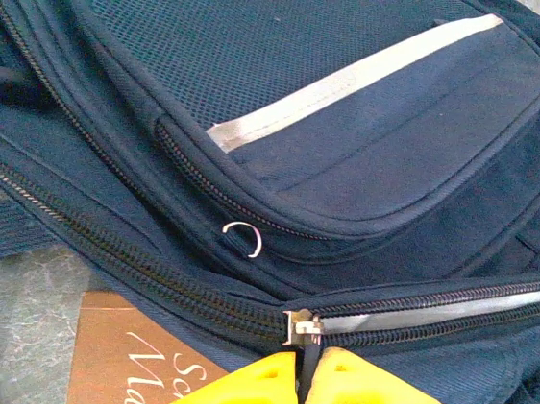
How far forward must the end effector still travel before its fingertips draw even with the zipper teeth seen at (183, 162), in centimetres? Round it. 4 cm.
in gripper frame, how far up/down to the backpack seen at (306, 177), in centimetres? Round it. 3 cm up.
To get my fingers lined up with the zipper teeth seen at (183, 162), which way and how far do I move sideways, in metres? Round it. 0.04 m left.
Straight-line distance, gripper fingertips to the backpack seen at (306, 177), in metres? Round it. 0.07 m.
